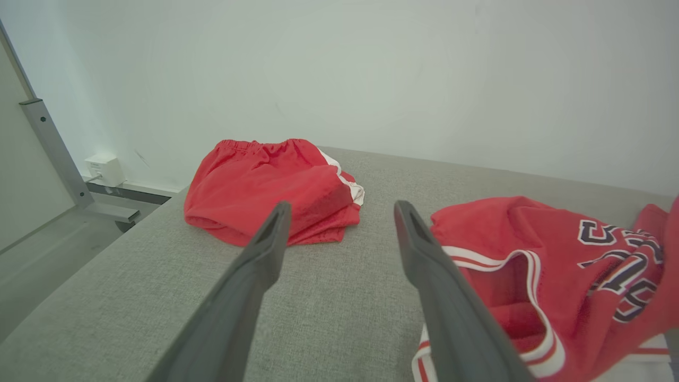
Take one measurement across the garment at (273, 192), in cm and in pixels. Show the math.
Physical size ≈ 20.9 cm
Endpoints: (188, 193), (363, 191)
Apparent size = √((363 - 188)² + (193 - 191)²) = 175 px
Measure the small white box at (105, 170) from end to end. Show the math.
Physical size ≈ 10.7 cm
Endpoints: (99, 154), (111, 186)
Apparent size = √((111 - 99)² + (186 - 154)²) = 34 px
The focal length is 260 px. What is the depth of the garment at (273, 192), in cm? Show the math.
Distance from the camera = focal length × physical size / apparent size = 260 × 20.9 / 175 = 31.1 cm
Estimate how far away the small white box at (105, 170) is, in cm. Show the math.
Distance from the camera = focal length × physical size / apparent size = 260 × 10.7 / 34 = 81.8 cm
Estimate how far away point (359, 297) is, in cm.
20.9
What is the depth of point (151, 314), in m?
0.196
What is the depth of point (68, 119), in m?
0.737
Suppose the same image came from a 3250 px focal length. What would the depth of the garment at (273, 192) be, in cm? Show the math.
Distance from the camera = focal length × physical size / apparent size = 3250 × 20.9 / 175 = 388.1 cm
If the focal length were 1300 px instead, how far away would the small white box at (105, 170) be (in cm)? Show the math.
Distance from the camera = focal length × physical size / apparent size = 1300 × 10.7 / 34 = 409.1 cm
